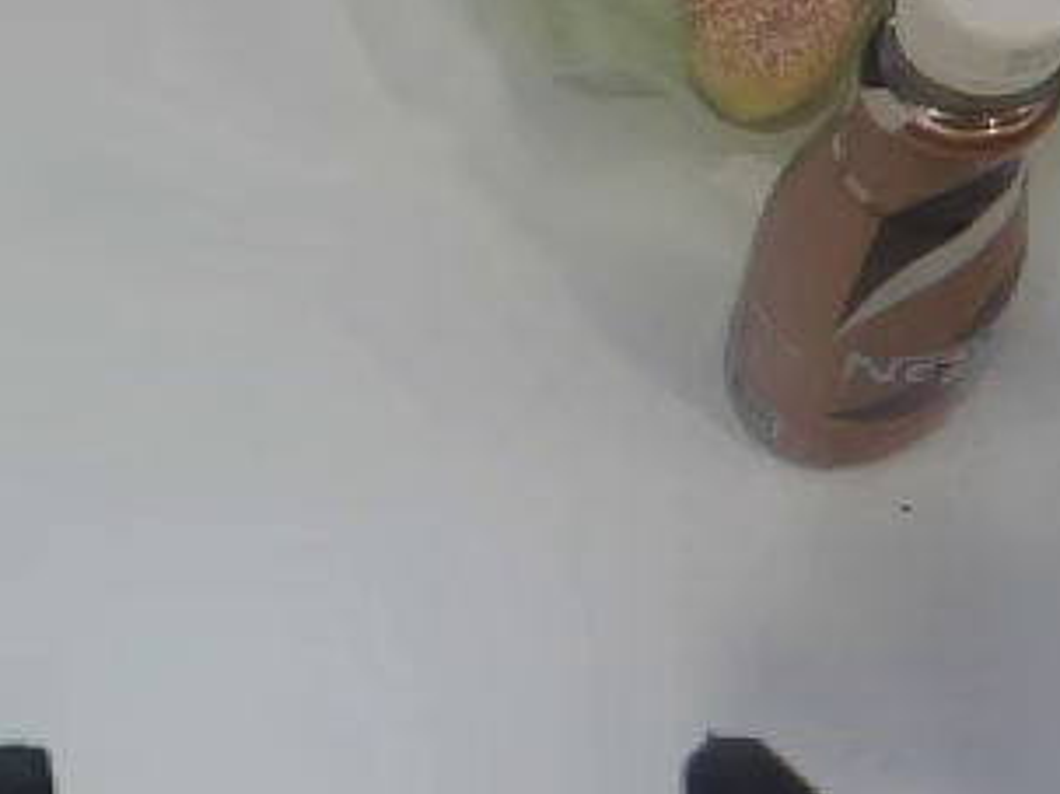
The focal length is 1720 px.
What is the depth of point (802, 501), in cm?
43.6
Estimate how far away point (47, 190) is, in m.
0.494
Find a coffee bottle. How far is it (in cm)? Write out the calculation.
Pixel: (893, 239)
Opposite edges: (809, 141), (1025, 232)
Span in pixels = sqrt((1025 - 809)**2 + (232 - 141)**2) = 234 px
Actual span ~ 4.8 cm
Distance from the camera = focal length * actual span / span in pixels = 1720 * 4.8 / 234 = 35.3 cm
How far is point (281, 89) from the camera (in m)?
0.504
